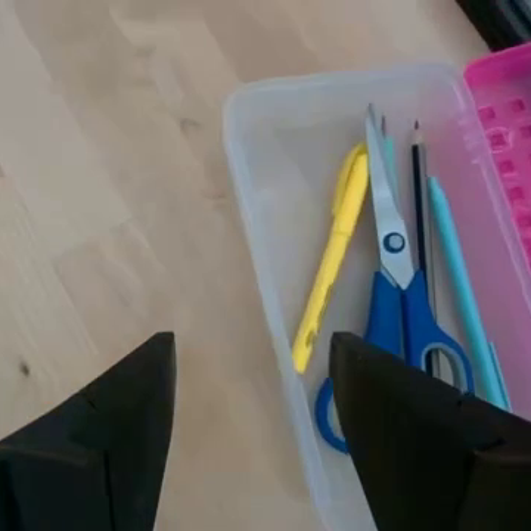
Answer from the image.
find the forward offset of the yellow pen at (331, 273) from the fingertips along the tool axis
approximately 12.9 cm
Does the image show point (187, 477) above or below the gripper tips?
below
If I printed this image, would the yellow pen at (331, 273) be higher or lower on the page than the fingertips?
higher
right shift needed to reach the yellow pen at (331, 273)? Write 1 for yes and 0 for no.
1
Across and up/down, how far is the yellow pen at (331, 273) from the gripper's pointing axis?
right by 5.2 cm / down by 3.2 cm
